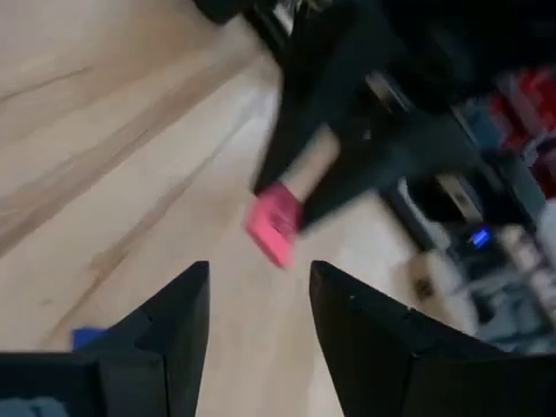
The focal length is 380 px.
How much more must the gripper move forward for its fingers to be level with the eraser at (276, 209)? -> around 3.4 centimeters
which direction should the robot hand go, and how much, to face the eraser at (276, 209) straight on -> right: 0.9 centimeters; up: 0.7 centimeters
